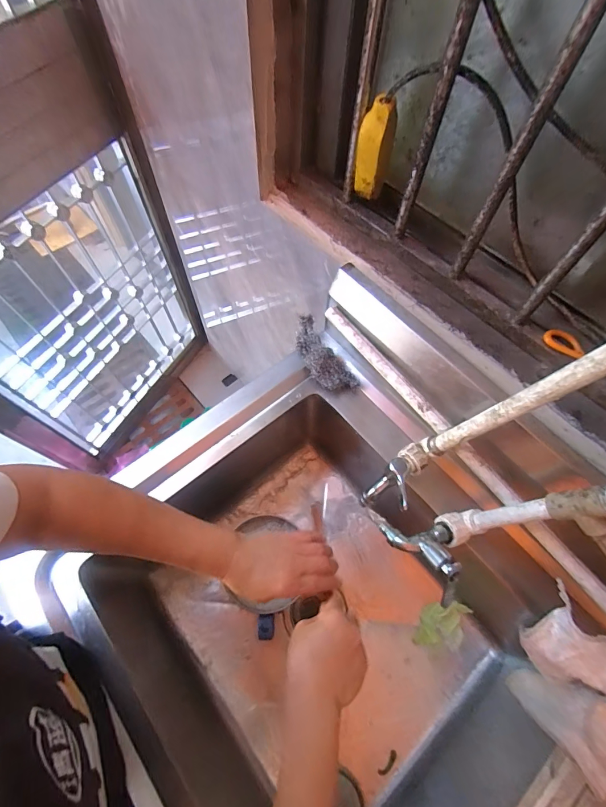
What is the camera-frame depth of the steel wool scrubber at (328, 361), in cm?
58.0
